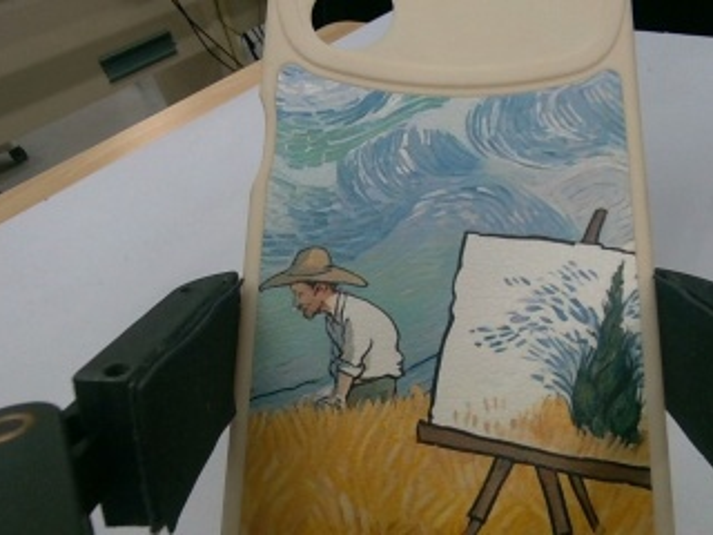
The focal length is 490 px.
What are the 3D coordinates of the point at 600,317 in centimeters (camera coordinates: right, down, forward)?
(4.1, 0.8, 7.8)

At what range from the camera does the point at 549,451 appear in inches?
2.98

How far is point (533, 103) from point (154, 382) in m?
0.08

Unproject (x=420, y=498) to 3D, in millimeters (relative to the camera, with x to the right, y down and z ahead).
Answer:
(10, 37, 77)

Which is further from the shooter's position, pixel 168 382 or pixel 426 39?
pixel 426 39

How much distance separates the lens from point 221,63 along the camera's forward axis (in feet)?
5.10

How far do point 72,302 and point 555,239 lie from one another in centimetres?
25.9

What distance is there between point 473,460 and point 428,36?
78 millimetres

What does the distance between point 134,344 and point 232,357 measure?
0.02m

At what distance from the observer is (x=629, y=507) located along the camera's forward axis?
74mm

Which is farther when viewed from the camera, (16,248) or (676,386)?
(16,248)

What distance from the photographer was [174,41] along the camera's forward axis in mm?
1418

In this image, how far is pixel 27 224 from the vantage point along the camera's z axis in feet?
1.07

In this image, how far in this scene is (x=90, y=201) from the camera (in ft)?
1.10

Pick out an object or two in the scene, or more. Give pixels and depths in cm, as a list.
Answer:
- phone case (444, 279): 8.2 cm

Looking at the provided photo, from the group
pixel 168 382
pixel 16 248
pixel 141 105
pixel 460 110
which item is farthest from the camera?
pixel 141 105

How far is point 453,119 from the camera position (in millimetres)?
88

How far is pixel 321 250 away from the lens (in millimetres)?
85
